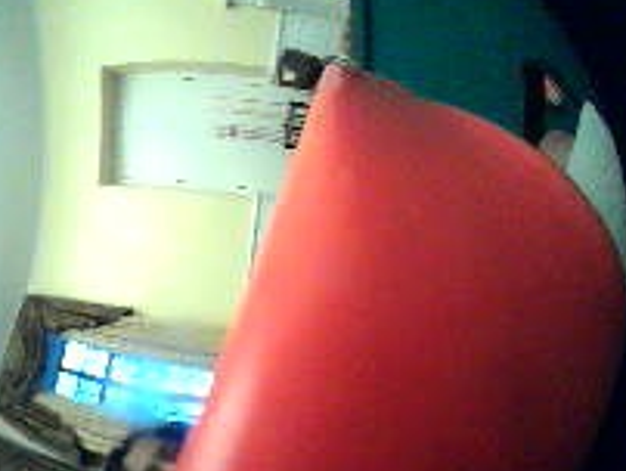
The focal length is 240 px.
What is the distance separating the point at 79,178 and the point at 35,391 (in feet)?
8.693

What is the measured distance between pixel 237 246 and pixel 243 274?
1.030 feet

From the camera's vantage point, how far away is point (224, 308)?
7.764 ft

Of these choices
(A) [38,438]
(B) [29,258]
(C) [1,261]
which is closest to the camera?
(A) [38,438]

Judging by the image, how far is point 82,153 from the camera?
73.27 inches

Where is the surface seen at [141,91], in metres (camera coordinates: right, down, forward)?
(-1.785, -1.783, 2.059)

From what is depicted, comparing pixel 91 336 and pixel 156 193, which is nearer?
pixel 91 336

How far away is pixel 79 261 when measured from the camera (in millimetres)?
1868

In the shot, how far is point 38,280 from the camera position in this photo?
1.596 meters

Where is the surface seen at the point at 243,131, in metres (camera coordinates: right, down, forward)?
(-0.697, -1.173, 2.506)

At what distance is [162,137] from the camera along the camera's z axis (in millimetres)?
2271

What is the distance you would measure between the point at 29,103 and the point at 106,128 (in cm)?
112.0

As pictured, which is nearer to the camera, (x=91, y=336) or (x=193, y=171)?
(x=91, y=336)

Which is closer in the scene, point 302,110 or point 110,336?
point 110,336

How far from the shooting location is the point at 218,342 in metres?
2.025

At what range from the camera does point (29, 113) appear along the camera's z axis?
1.288 m

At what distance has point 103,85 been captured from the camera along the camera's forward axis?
171.6 centimetres

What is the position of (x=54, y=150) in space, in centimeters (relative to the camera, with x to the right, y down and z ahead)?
(-297.6, -123.2, 170.0)

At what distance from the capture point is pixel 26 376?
0.936m

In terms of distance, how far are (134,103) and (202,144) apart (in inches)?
39.33

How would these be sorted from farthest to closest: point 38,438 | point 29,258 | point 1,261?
point 29,258 → point 1,261 → point 38,438

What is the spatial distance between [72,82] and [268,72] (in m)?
2.233

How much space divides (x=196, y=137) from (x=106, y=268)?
1.853 metres
